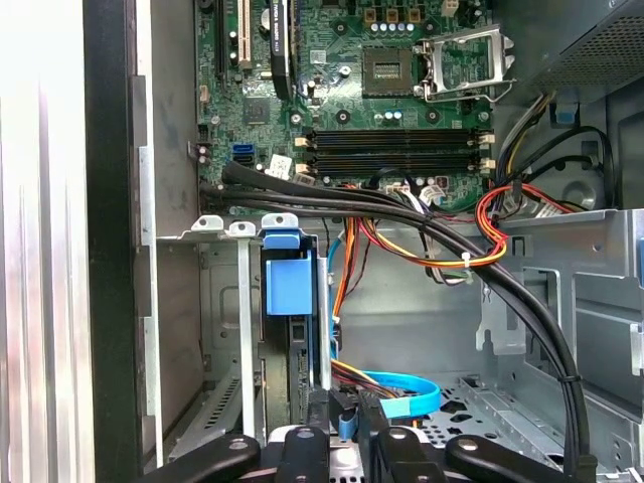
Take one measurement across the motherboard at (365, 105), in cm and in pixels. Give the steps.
Physical size ≈ 24.3 cm
Edge pixels: (197, 105), (490, 105)
Size in pixels = 490 - 197 = 293 px
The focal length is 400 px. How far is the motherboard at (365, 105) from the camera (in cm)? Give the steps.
Distance = focal length × physical size / size in pixels = 400 × 24.3 / 293 = 33.2 cm
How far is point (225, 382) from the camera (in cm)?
31.1
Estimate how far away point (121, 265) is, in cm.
17.0
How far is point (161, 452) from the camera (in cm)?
17.7
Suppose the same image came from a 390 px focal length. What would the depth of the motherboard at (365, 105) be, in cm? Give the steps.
Distance = focal length × physical size / size in pixels = 390 × 24.3 / 293 = 32.3 cm
